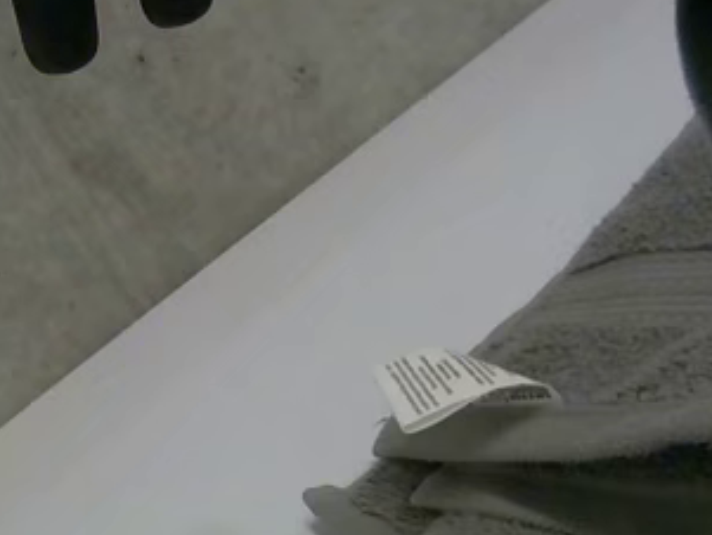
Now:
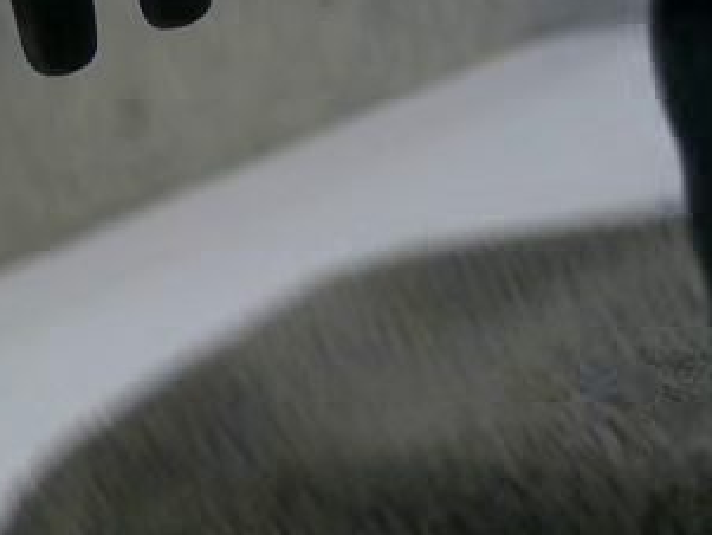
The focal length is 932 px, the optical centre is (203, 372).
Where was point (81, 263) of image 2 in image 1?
[297, 227]
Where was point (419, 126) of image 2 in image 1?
[579, 23]
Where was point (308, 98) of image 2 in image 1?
[460, 23]
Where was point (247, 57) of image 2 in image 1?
[396, 1]
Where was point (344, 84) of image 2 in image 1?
[490, 1]
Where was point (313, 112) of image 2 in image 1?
[467, 36]
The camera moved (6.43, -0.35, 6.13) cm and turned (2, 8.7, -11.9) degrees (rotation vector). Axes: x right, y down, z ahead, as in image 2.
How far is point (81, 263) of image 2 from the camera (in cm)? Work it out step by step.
Match in image 1: (297, 227)
Lens distortion: small
Corrected for the turn = (297, 227) rotated by (-2, -8.7, 11.9) degrees = (180, 268)
Shift in x = 180 - 81 = 99 px
Pixels from centre = 180 - 203 = -23 px
Depth = (focal length · move right - pixels from centre · move ahead) / shift = (932 · 6.43 - (-23) · 6.13) / 99 = (5992.76 - (-140.99)) / 99 = 6133.75 / 99 = 62.0 cm
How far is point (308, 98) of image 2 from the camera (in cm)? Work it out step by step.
Match in image 1: (460, 23)
Lens distortion: small
Corrected for the turn = (460, 23) rotated by (-2, -8.7, 11.9) degrees = (371, 114)
Shift in x = 371 - 308 = 63 px
Pixels from centre = 371 - 203 = 168 px
Depth = (focal length · move right - pixels from centre · move ahead) / shift = (932 · 6.43 - 168 · 6.13) / 63 = (5992.76 - 1029.84) / 63 = 4962.92 / 63 = 78.8 cm
